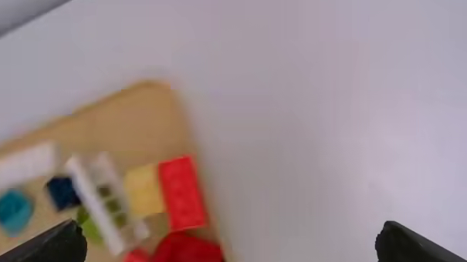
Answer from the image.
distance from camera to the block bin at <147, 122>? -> 30.1 centimeters
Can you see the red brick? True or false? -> True
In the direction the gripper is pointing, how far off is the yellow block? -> 15.3 centimeters
